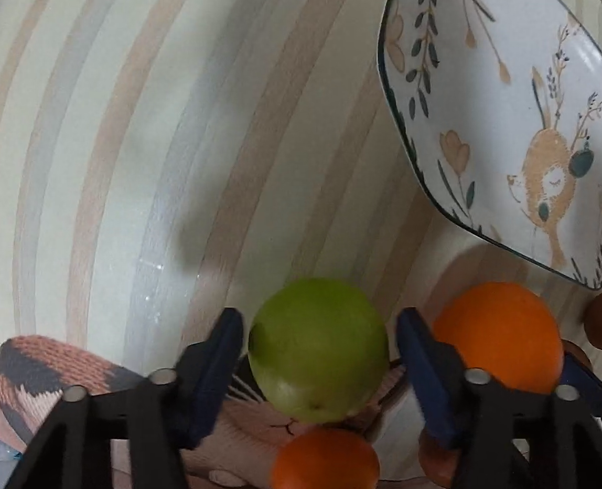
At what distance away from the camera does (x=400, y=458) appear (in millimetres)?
201

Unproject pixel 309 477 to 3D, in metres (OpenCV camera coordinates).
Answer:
(0.003, 0.122, 0.137)

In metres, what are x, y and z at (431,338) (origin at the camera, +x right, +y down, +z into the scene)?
(0.041, 0.030, 0.094)

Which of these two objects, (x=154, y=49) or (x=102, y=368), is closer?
(x=154, y=49)

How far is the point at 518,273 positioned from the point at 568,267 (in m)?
0.04

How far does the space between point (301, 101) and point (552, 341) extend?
0.16 metres

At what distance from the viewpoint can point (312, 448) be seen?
0.486ft

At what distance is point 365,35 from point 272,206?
8.8 centimetres

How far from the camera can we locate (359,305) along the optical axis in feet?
0.39

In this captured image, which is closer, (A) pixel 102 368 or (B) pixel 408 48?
(B) pixel 408 48

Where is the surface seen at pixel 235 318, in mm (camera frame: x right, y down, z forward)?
(-23, 26, 108)

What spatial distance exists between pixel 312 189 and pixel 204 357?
0.266 feet

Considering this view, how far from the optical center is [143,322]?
13.8 centimetres

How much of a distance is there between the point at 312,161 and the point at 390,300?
0.08 m

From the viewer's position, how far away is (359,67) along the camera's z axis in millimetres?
124

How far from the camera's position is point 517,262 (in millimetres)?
169

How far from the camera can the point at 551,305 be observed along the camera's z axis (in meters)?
0.19

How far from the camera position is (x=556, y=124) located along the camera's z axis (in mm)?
141

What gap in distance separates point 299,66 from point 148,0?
0.253ft

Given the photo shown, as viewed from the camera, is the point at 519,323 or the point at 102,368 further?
the point at 102,368

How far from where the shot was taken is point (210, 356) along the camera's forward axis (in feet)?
0.29
